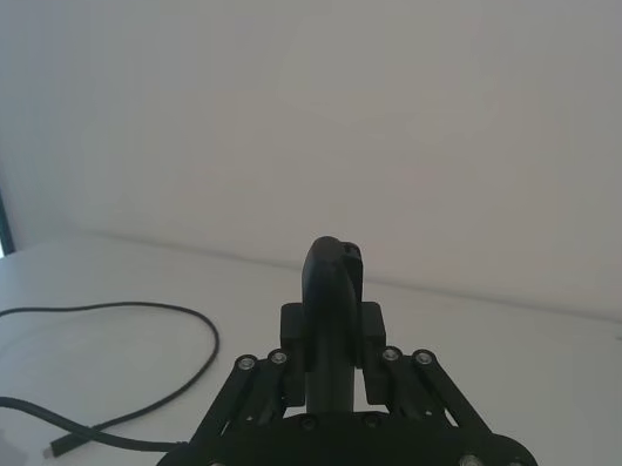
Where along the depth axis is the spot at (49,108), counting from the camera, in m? About 0.698 m from the camera.
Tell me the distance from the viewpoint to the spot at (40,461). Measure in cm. The camera is 32.6 cm from the spot at (40,461).
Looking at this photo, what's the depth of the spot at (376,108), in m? Roughly 0.494 m from the viewpoint.
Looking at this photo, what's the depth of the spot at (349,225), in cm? 56.9 cm or so.
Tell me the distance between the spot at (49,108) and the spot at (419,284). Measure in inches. It comes to 23.8 in.
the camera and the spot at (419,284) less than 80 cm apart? yes
